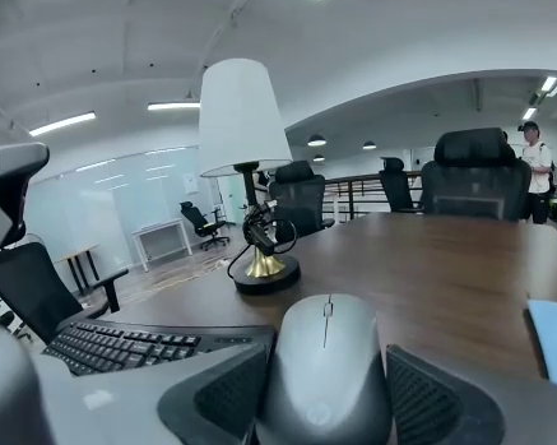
depth from camera for the white-shaded lamp
Use cm.
It's 26.6 centimeters away.
pixel (411,227) or the grey mouse nearer to camera
The grey mouse is in front.
How far into the scene is pixel (152,251), counting from the camera, in cm?
About 431.6 centimeters.
